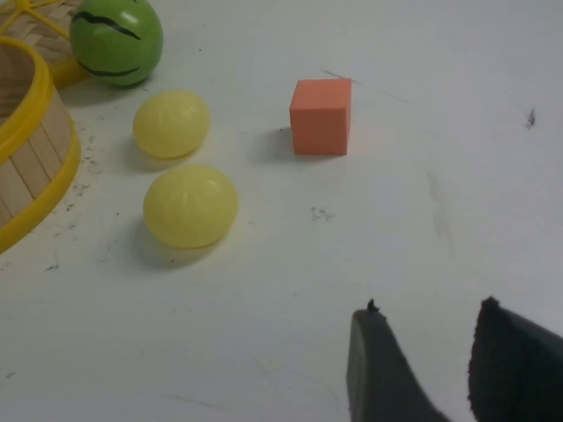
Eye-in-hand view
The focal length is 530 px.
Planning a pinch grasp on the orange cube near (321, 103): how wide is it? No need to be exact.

Approximately 35 mm.

